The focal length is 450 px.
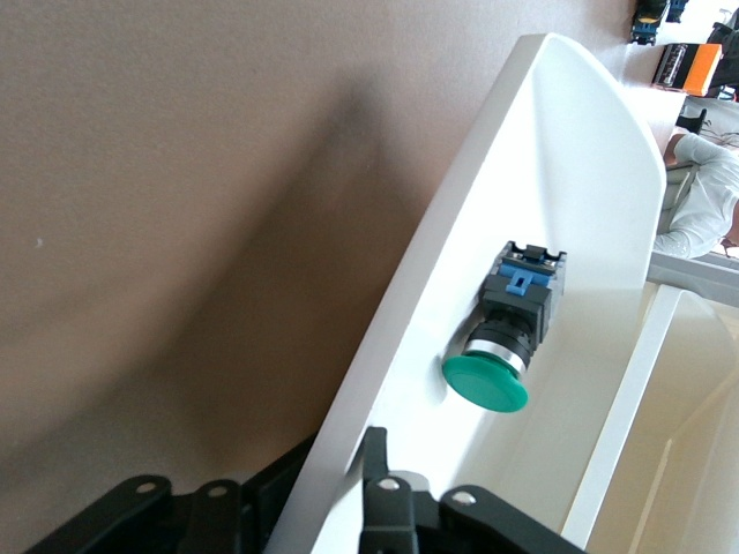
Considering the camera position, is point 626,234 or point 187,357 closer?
point 187,357

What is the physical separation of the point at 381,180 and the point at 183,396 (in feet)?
0.504

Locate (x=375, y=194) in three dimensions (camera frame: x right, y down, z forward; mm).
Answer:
(2, -50, 258)

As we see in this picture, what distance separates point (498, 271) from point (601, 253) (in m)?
0.109

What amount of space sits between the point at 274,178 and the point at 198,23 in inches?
2.56

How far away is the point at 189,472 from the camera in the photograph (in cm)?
21.8

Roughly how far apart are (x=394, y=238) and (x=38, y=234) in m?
0.193

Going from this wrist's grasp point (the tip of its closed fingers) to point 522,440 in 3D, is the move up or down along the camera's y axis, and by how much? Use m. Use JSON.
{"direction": "down", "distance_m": 0.043}

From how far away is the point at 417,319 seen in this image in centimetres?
14.6

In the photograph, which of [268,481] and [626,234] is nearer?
[268,481]

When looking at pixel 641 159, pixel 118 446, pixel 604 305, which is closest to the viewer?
pixel 118 446

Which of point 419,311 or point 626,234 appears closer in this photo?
point 419,311

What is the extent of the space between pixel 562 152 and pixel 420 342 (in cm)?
13.5

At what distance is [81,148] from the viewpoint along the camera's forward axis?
0.135 m

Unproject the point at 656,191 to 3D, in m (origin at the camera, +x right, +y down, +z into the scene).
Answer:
(0.166, -0.053, 0.260)

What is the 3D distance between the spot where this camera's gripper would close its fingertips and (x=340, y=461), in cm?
3.2

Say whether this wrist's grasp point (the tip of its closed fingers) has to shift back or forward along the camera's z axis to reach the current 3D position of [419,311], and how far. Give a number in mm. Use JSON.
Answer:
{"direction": "back", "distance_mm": 18}

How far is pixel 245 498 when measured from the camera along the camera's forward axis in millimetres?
112

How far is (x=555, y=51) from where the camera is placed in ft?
0.624

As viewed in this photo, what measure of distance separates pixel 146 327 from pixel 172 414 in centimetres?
4.8

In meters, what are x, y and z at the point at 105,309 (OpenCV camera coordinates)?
(-0.095, 0.010, 0.158)

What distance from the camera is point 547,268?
0.226 metres

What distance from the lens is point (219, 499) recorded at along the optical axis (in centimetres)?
11.0

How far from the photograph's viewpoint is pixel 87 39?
0.417ft

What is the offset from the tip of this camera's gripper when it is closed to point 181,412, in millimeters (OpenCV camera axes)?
(-76, -3, 36)

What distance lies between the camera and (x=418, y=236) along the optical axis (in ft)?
0.508

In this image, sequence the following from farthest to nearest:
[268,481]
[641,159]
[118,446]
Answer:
[641,159], [118,446], [268,481]
